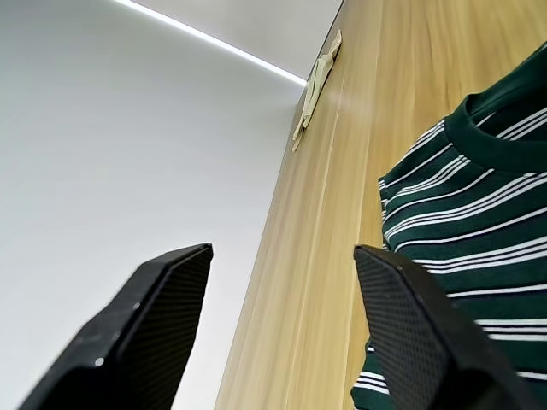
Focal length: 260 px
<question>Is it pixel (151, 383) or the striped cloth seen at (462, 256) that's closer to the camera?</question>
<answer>pixel (151, 383)</answer>
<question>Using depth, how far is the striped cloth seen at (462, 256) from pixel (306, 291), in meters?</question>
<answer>~0.233 m</answer>
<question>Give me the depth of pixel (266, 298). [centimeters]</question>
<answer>~53.5 cm</answer>
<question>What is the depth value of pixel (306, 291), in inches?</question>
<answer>~13.9 in</answer>
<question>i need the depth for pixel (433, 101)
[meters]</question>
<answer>~0.225 m</answer>
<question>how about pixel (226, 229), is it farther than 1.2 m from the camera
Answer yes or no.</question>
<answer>no</answer>
